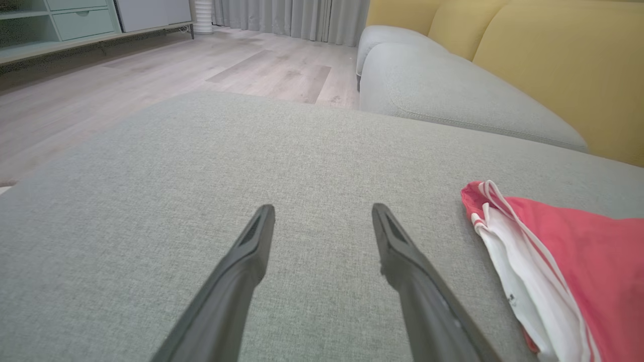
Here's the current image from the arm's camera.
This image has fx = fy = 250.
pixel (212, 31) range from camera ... 9.2 feet
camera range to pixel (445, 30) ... 6.3 feet
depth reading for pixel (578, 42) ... 2.4 feet
